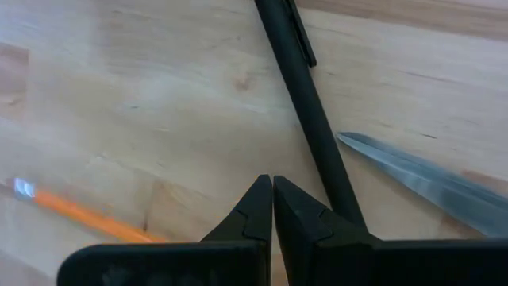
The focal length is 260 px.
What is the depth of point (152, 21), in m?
0.117
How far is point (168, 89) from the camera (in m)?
0.120
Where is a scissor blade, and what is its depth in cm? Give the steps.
Pixel: (464, 199)
Opposite edges: (418, 193), (434, 163)
Apparent size = √((434 - 418)² + (193 - 163)²) = 34 px
Actual size ≈ 1.2 cm
Distance from the camera = focal length × actual size / apparent size = 260 × 1.2 / 34 = 9.2 cm
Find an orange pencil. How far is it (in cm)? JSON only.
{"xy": [124, 231], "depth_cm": 14.0}
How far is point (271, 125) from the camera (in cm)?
10.8
